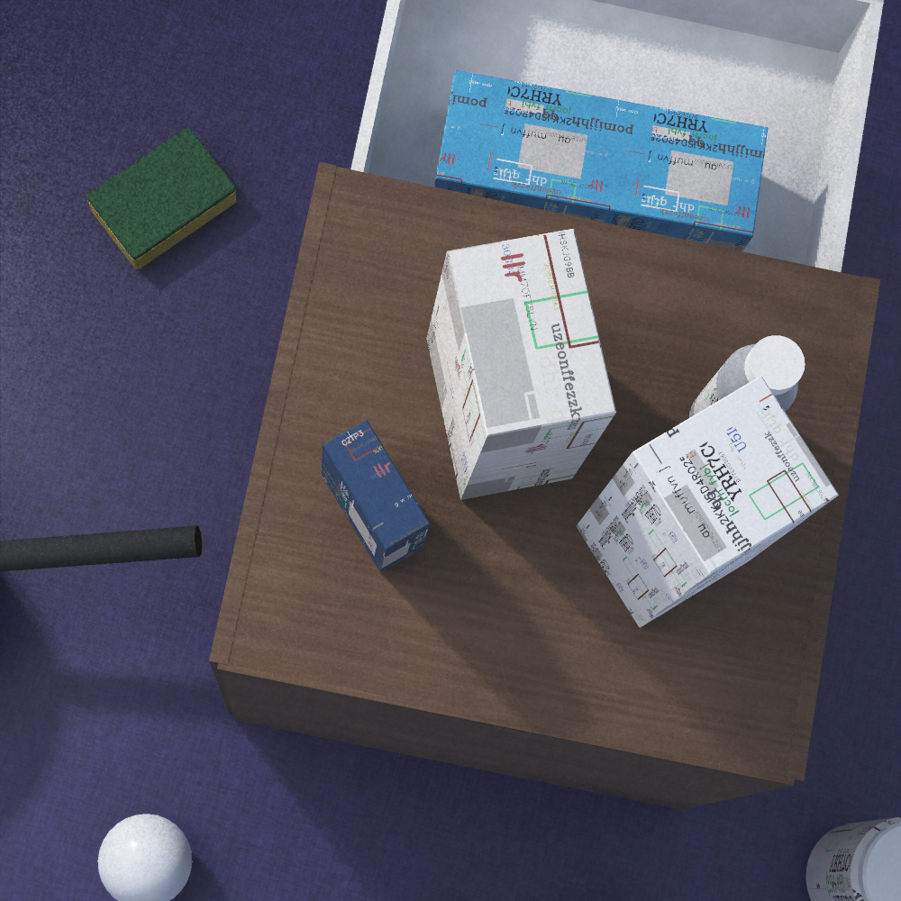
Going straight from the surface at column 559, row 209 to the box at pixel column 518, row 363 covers 0.29 m.
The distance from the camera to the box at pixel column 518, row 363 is 1.05 m.
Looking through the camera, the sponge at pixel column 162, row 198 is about 1.57 m away.
